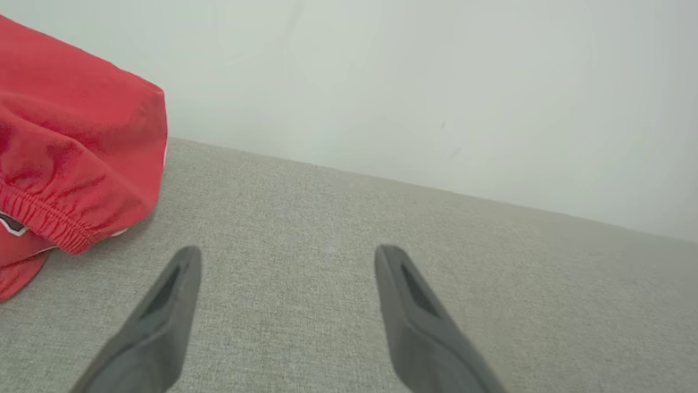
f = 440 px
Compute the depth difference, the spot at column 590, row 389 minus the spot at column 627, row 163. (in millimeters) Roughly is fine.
-446

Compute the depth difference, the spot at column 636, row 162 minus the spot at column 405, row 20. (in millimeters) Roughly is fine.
124

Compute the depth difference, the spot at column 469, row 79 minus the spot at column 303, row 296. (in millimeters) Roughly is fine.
368

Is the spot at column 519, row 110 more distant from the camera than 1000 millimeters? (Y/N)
N

